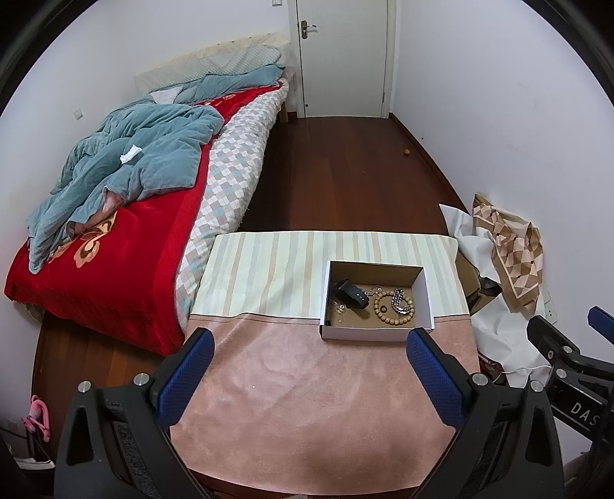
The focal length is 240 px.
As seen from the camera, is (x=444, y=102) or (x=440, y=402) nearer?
(x=440, y=402)

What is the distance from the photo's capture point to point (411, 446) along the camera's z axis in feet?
0.89

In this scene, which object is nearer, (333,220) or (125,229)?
(125,229)

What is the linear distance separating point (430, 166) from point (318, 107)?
4.148 feet

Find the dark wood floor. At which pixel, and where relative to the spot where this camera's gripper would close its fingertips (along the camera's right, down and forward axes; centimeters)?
[345, 172], offset (23.8, -60.1, 130.3)

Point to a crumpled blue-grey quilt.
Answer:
(163,163)

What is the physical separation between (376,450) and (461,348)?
0.24 m

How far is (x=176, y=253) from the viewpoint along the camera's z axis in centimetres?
46.0

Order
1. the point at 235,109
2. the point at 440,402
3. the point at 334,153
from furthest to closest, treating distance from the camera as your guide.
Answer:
1. the point at 334,153
2. the point at 235,109
3. the point at 440,402

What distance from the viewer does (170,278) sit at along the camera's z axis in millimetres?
427

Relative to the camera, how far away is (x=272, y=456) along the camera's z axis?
0.28 metres

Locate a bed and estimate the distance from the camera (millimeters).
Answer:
(126, 245), 473 millimeters

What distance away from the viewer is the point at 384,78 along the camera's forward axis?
5.473 feet

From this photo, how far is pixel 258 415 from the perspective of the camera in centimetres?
32.1

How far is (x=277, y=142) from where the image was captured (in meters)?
1.74

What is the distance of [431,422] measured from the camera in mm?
290

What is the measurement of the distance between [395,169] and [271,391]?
154.4cm

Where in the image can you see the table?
(307,403)

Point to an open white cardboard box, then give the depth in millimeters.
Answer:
(378, 334), 353 millimeters

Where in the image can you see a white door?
[343,57]

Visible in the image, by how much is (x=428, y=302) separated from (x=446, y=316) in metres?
0.10

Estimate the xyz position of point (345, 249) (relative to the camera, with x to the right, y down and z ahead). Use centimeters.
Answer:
(8.1, -2.4, 51.0)

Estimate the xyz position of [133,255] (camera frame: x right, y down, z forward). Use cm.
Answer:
(-42.2, -1.2, 45.2)
